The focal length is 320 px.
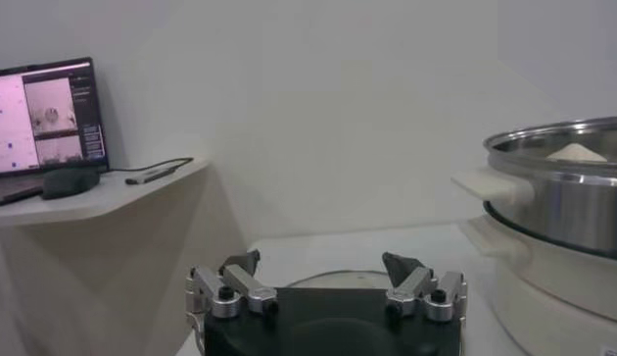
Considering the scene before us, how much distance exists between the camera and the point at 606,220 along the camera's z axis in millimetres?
238

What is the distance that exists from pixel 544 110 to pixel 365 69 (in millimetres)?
358

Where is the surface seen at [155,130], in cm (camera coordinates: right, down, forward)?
(-35.7, -10.9, 74.9)

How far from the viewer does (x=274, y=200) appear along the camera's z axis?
74.0 cm

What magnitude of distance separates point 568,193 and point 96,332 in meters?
1.10

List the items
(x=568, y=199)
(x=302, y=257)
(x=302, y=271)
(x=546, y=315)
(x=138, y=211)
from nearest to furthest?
1. (x=568, y=199)
2. (x=546, y=315)
3. (x=302, y=271)
4. (x=302, y=257)
5. (x=138, y=211)

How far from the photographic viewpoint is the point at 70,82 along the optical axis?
2.432 feet

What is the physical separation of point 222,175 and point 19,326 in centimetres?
78.4

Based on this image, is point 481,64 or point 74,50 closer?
point 481,64

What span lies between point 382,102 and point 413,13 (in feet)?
0.58

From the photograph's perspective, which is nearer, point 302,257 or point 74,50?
point 302,257

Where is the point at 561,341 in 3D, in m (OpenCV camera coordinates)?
(0.231, 0.149, 0.288)

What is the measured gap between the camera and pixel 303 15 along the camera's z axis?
2.146 feet

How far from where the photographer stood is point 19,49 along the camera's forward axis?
76.2 centimetres

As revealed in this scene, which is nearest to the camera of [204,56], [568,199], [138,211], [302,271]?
[568,199]

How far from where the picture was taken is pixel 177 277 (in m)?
0.81

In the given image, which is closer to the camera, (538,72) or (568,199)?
(568,199)

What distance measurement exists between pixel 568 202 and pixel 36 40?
1.04m

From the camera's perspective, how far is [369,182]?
2.303 feet

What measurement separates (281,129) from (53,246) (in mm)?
695

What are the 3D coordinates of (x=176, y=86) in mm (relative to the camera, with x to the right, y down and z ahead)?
(-295, -204, 722)

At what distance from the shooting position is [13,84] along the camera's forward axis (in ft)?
2.50

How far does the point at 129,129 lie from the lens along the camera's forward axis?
2.486 feet
